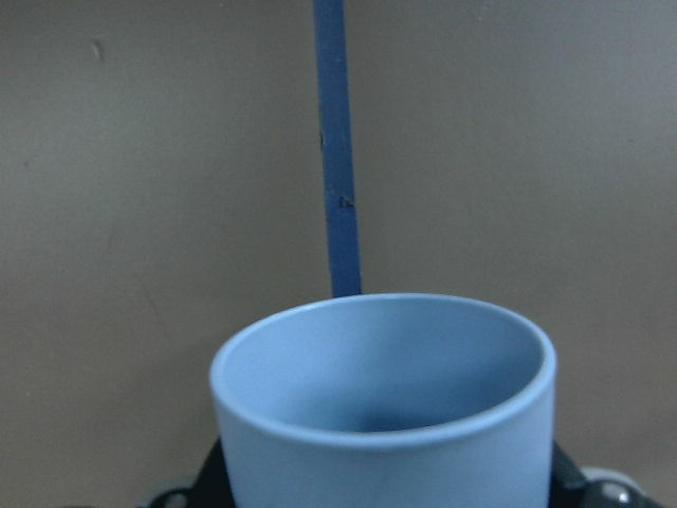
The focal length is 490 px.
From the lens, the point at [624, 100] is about 177 millimeters away.
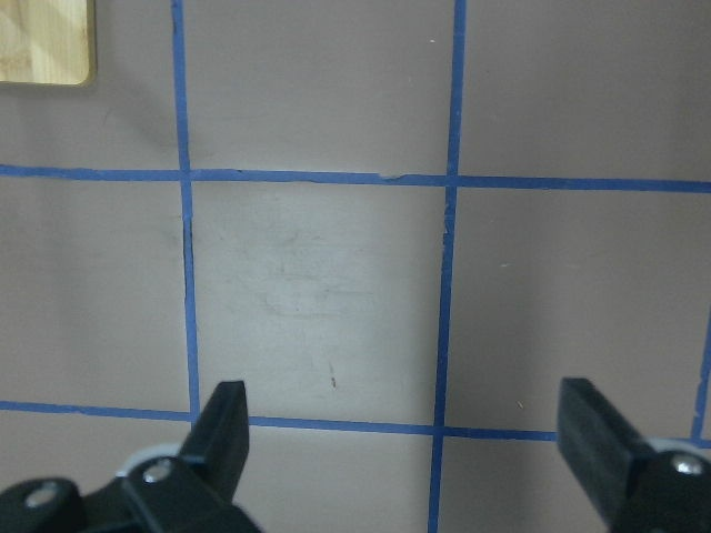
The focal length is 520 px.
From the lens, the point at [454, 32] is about 434 millimeters away.
